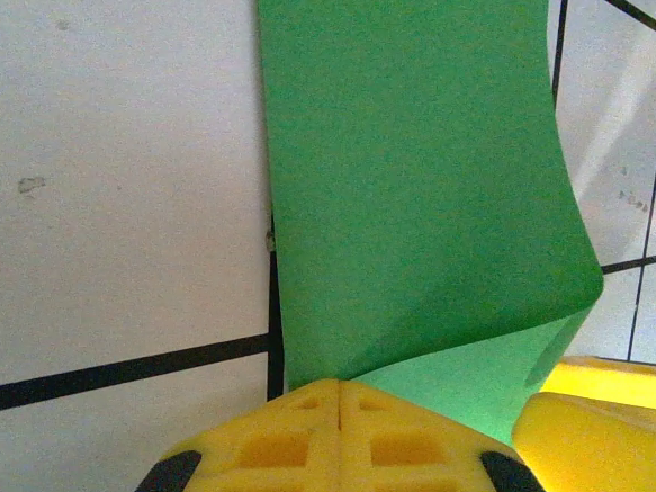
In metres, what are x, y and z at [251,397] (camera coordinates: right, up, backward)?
(-0.016, -0.031, -0.091)

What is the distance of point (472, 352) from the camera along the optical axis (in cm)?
12.0

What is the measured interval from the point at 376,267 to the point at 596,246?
12.4cm

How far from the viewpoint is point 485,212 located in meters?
0.120

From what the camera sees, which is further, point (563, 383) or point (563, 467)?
point (563, 383)

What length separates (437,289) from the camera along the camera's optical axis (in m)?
0.111

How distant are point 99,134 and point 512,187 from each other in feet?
0.349

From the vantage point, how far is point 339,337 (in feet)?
0.316

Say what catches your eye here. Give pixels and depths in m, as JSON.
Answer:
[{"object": "paper", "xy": [409, 160], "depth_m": 0.103}]

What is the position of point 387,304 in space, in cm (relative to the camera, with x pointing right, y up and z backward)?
(1.4, -1.3, -10.3)

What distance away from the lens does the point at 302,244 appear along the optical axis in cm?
9.1

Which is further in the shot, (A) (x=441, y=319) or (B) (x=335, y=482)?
(A) (x=441, y=319)

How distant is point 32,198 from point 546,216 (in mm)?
133

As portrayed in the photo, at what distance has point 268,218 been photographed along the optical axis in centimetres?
8.7

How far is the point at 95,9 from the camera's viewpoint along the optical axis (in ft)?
0.211

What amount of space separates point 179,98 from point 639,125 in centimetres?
19.3

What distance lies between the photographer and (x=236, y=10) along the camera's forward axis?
0.077 metres

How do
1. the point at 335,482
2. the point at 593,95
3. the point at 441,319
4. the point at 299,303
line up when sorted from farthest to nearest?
the point at 593,95, the point at 441,319, the point at 299,303, the point at 335,482
